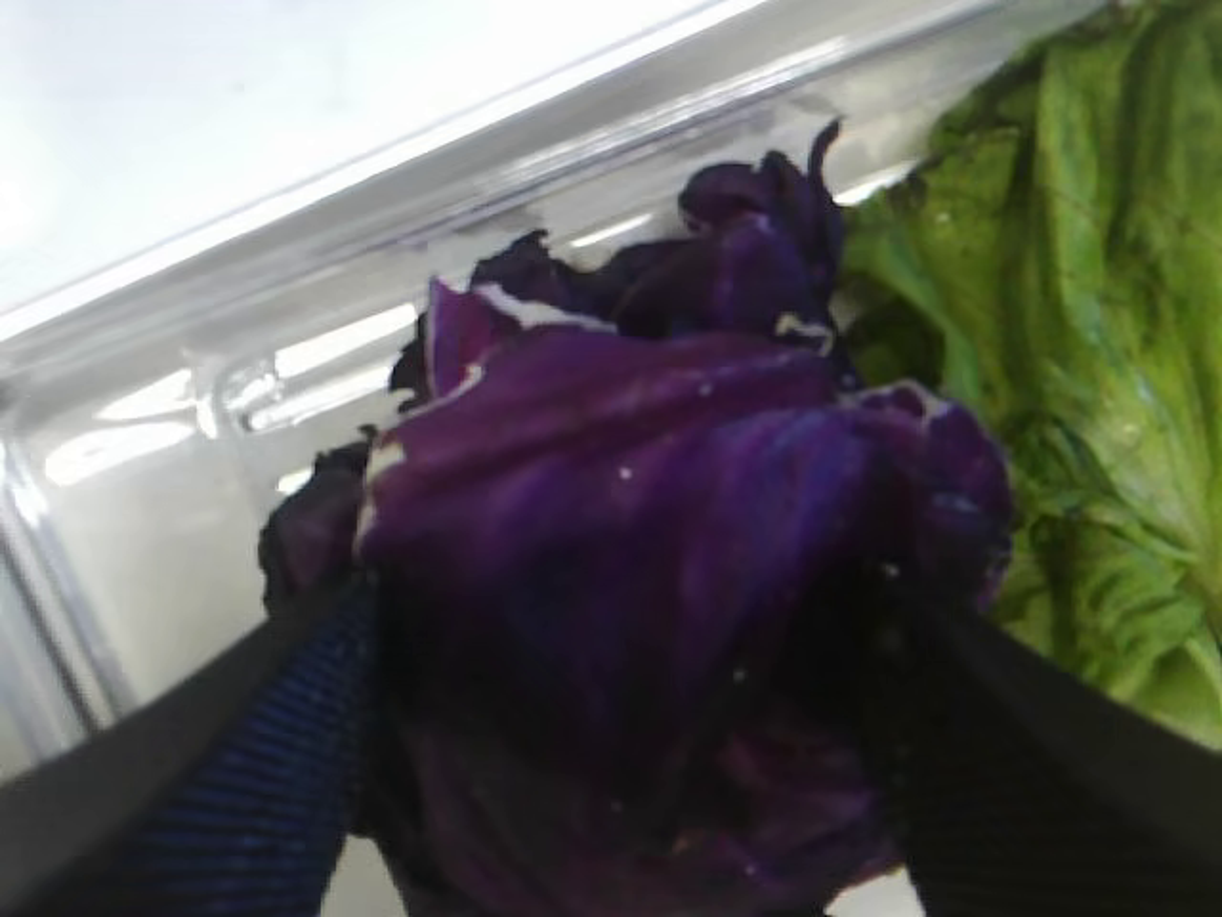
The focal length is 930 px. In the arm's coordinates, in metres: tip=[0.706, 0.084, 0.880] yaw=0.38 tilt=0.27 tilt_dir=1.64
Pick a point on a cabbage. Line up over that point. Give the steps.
Cabbage: pixel (648, 574)
Spot straight below the gripper: (621, 631)
Offset right in the picture ≈ 0.002 m
Offset up in the picture ≈ 0.012 m
Picture right, in the arm's axes = (cos(yaw), sin(yaw)) = (cos(0.38), sin(0.38)) = (0.929, 0.371)
Picture up, in the arm's axes = (-sin(yaw), cos(yaw)) = (-0.371, 0.929)
Move = offset right * picture right + offset up * picture up = 0.002 * (0.929, 0.371) + 0.012 * (-0.371, 0.929) = (-0.003, 0.012) m
Goal = tip + move = (0.706, 0.084) + (-0.003, 0.012) = (0.703, 0.096) m
Distance to move = sqrt((-0.003)^2 + 0.012^2) = 0.012 m
Lined up before the move (within 0.02 m)? 0.012 < 0.02, so yes
